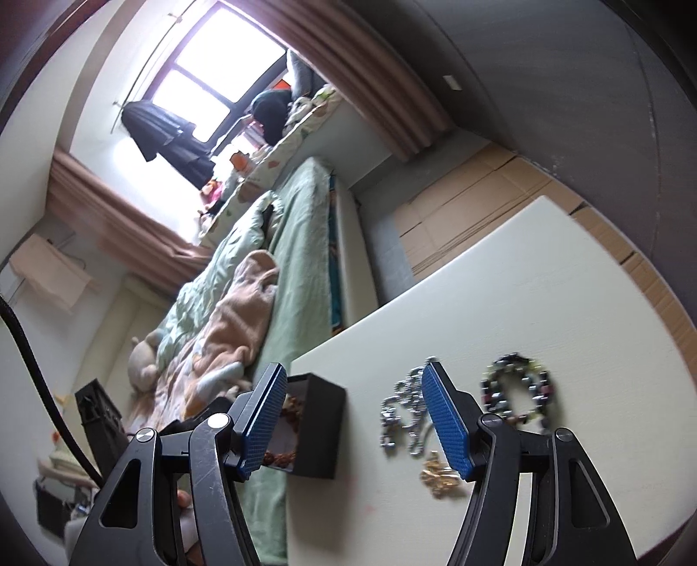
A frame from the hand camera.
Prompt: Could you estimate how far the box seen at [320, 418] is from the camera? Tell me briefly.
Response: About 26.9 cm.

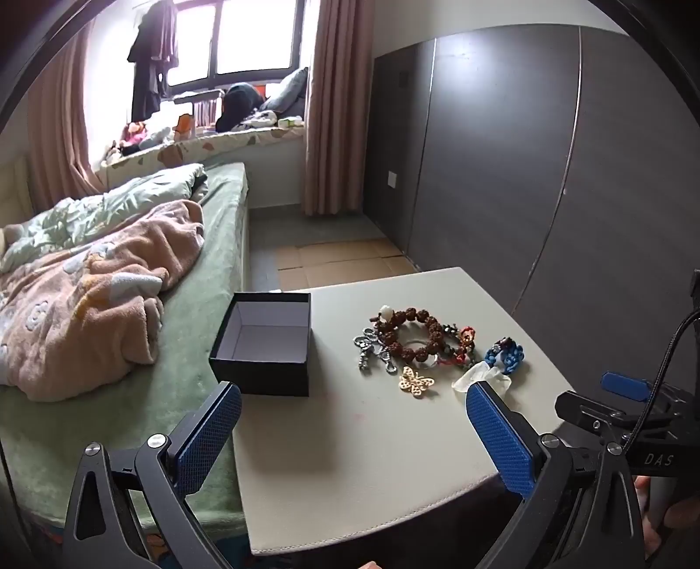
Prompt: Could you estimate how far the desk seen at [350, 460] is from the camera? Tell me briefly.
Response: About 22.9 cm.

